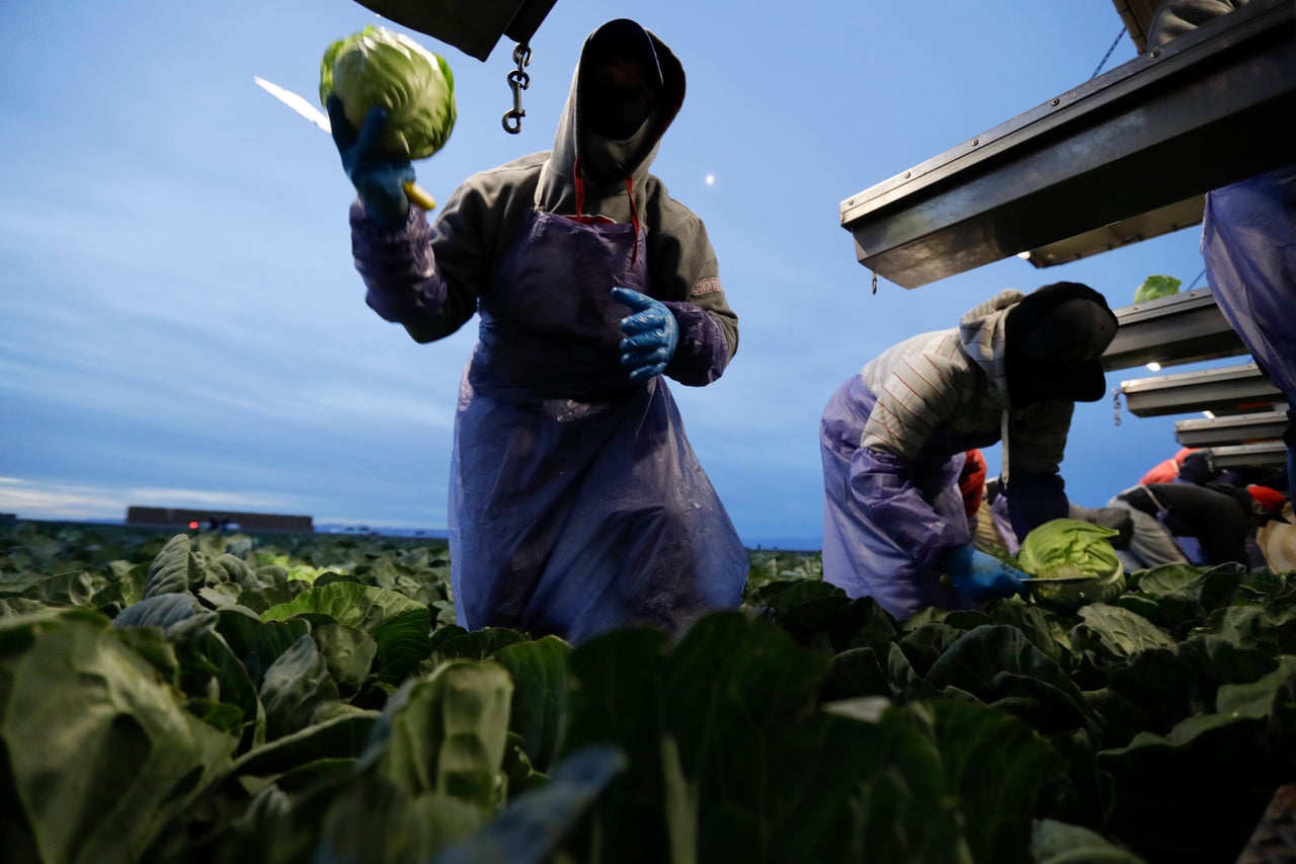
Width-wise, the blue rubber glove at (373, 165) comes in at 0.3 feet.
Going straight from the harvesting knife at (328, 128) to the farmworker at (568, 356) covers 1.8 feet.
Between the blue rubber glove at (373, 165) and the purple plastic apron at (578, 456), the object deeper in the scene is the purple plastic apron.
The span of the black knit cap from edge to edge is 0.8 feet.
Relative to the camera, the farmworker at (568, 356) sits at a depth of 4.9 feet.
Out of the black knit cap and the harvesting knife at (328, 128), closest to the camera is the harvesting knife.
